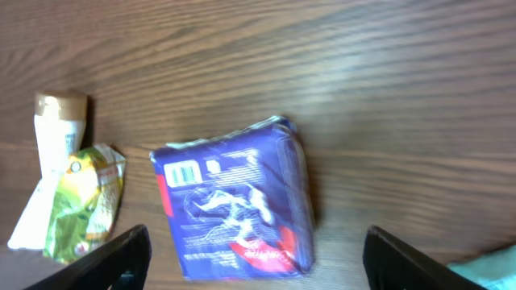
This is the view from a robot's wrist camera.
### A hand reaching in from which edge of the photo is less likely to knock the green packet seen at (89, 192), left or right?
Right

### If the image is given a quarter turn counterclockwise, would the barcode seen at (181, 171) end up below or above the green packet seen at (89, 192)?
Above

